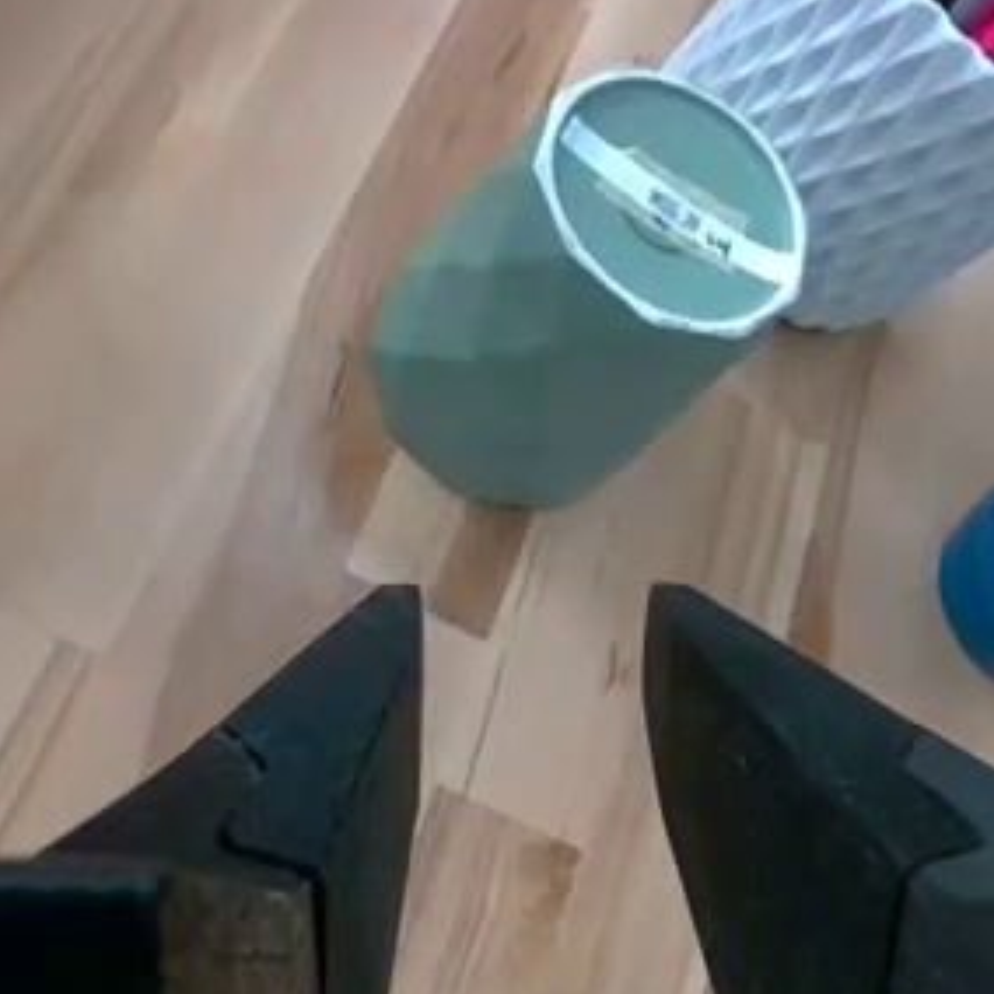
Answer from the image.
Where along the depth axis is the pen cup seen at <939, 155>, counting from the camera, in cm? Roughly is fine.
30
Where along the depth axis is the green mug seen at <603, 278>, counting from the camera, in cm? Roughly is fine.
24
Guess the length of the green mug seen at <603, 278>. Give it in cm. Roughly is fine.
12
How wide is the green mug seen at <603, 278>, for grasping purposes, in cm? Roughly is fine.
7
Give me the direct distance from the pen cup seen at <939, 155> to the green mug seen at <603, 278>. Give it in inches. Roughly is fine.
5
